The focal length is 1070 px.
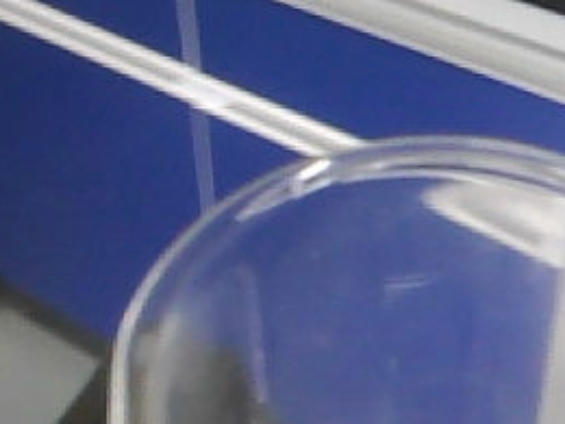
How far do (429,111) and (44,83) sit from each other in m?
0.49

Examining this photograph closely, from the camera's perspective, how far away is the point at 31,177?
1.29 metres

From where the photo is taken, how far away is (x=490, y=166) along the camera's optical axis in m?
0.12

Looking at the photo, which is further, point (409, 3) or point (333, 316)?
point (409, 3)

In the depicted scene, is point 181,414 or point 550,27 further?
point 550,27

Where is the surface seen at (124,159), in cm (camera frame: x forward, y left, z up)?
(114.4, 16.0, 5.5)

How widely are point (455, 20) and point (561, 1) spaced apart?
0.11 m

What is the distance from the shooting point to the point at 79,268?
1335 mm

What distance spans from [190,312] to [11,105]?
1159mm

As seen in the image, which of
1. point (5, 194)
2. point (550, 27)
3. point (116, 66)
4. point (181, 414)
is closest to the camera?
point (181, 414)

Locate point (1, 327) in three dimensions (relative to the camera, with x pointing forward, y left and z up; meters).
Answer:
(1.506, 0.364, -0.149)

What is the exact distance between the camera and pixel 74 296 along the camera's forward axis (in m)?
1.38

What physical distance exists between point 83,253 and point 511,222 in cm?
121.8

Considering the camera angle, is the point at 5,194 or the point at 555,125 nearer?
the point at 555,125

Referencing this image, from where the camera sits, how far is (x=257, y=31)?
0.91m

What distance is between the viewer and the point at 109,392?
0.350 ft

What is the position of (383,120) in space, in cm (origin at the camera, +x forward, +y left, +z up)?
(86.7, -8.1, 7.4)

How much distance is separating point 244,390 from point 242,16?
0.82 metres

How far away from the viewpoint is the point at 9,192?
134.1cm

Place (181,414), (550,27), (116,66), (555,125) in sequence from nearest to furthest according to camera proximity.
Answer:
(181,414) < (550,27) < (555,125) < (116,66)

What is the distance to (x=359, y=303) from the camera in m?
0.12

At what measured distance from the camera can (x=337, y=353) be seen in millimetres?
119
